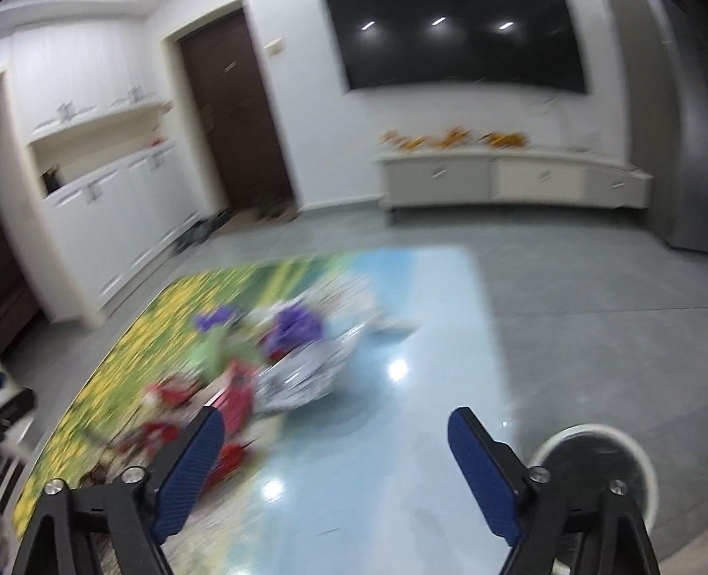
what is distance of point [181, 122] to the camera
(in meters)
2.193m

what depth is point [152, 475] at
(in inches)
2.3in

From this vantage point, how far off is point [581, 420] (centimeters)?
60.2cm

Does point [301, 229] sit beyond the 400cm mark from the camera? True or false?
False

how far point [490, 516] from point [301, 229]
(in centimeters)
206.0cm

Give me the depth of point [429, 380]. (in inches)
10.6in

